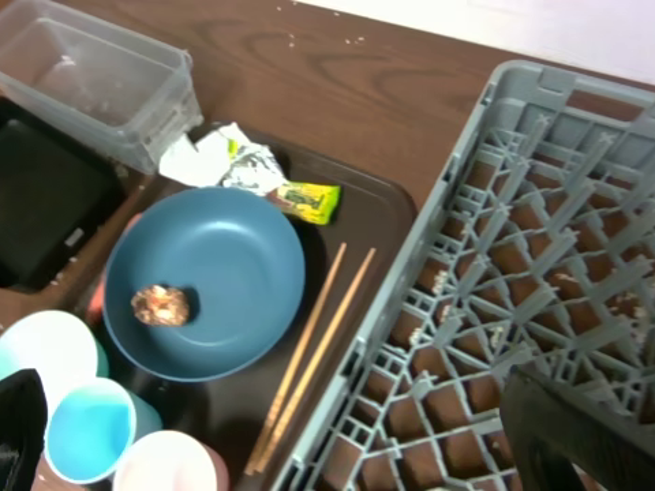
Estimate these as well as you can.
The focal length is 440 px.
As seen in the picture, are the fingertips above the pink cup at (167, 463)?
Yes.

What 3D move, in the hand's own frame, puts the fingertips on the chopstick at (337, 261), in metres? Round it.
0.06 metres right, 0.14 metres down, 0.34 metres forward.

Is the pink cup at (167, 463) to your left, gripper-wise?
Yes.

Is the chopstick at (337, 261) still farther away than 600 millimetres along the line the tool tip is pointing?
No.

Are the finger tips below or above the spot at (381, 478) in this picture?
Above.

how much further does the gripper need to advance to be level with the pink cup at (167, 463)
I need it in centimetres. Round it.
Approx. 16 centimetres.

